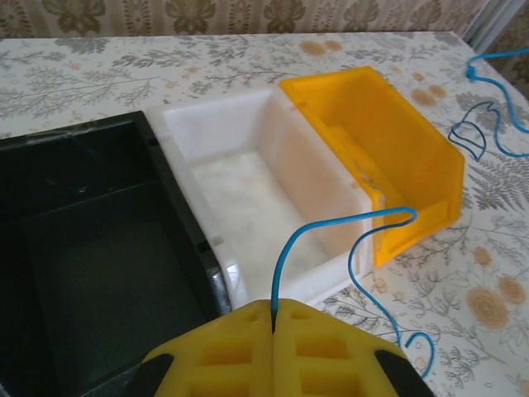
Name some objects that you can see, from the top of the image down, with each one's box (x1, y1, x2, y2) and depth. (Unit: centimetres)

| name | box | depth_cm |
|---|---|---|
| yellow plastic bin | [280, 67, 465, 266] | 34.2 |
| white plastic bin | [146, 88, 372, 309] | 33.0 |
| black plastic tray | [0, 112, 230, 397] | 25.1 |

